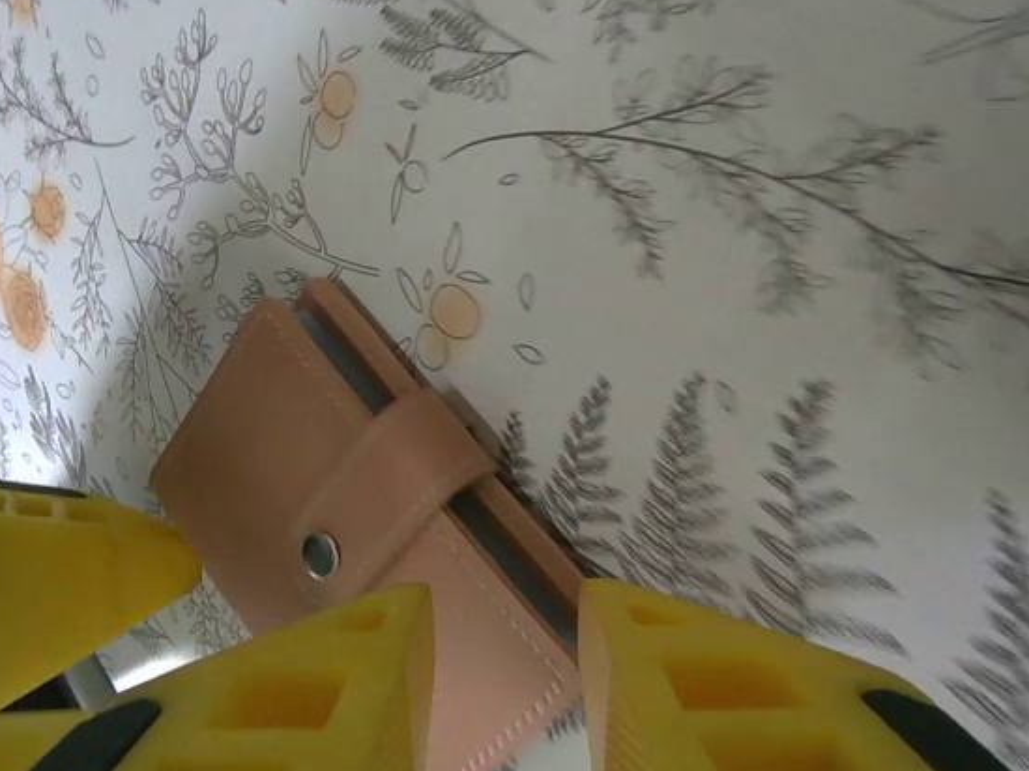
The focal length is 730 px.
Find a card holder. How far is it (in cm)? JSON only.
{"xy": [318, 478], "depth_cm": 15.1}
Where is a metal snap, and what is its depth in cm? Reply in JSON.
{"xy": [318, 551], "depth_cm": 14.8}
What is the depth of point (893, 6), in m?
0.106
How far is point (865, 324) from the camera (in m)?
0.112
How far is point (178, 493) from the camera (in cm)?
18.0
